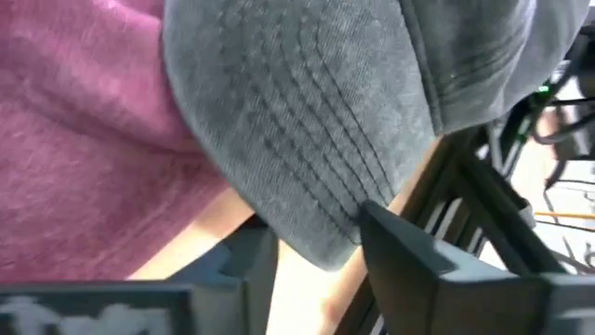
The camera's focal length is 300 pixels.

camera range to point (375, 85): 97 millimetres
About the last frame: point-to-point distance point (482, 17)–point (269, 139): 81 millimetres
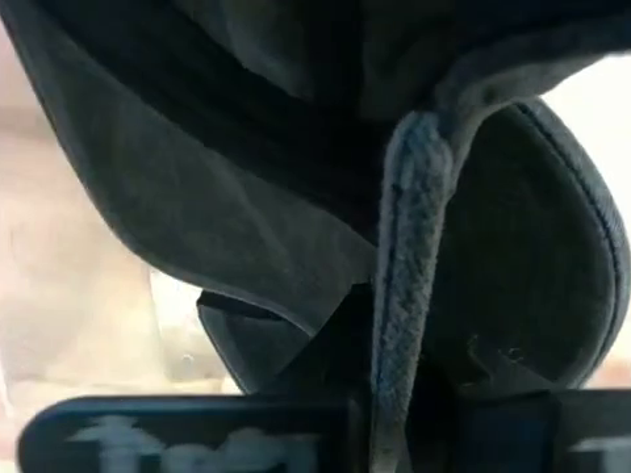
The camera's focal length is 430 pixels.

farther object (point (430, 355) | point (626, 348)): Point (626, 348)
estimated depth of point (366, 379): 63 millimetres
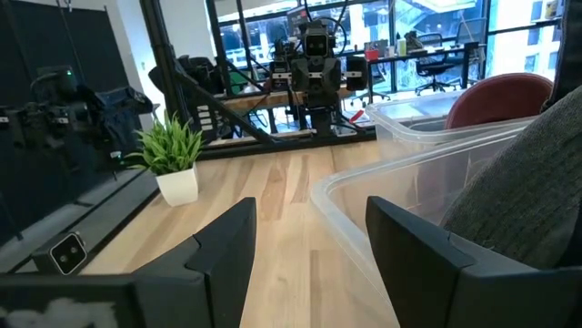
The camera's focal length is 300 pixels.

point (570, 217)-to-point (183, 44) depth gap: 2974 millimetres
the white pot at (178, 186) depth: 528 millimetres
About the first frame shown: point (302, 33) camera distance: 84 millimetres
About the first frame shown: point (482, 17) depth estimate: 97 millimetres
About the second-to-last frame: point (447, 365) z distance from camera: 64 millimetres
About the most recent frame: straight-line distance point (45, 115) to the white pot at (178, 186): 345 millimetres
